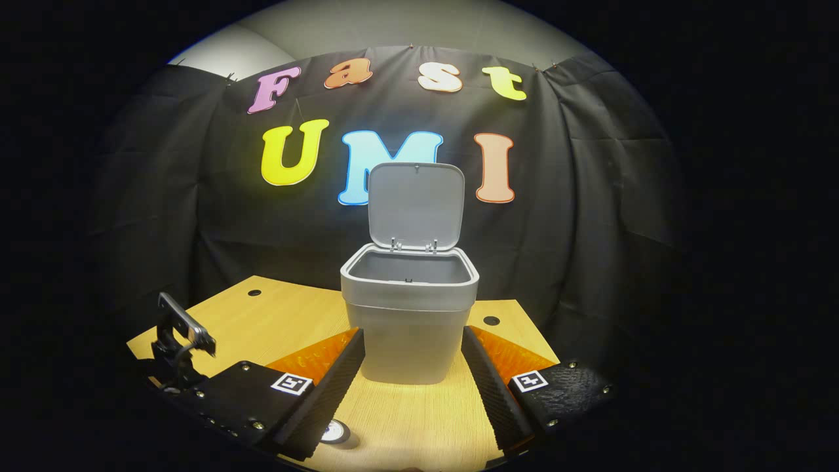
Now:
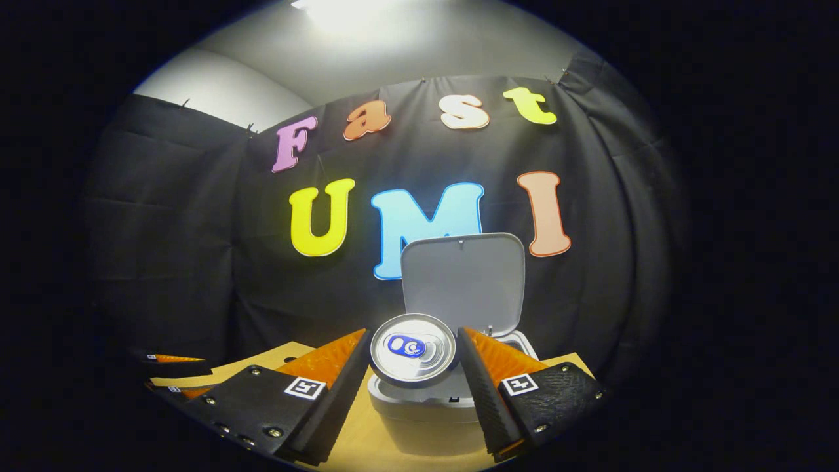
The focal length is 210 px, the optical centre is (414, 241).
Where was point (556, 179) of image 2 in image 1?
[510, 143]
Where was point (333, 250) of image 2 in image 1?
[302, 179]
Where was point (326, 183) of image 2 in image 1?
[301, 122]
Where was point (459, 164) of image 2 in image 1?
[426, 118]
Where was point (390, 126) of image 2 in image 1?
[370, 80]
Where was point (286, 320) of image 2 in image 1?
[248, 253]
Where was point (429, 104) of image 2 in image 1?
[410, 67]
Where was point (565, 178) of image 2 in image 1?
[519, 144]
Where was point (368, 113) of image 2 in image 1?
[351, 68]
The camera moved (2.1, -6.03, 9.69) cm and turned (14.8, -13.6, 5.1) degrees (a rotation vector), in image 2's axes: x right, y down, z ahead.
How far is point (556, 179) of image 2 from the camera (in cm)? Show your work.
Match in image 1: (510, 143)
Lens distortion: too large to triangulate
Depth ≈ 55.5 cm
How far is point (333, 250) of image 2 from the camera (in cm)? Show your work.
Match in image 1: (302, 179)
Lens distortion: too large to triangulate
Depth ≈ 65.8 cm
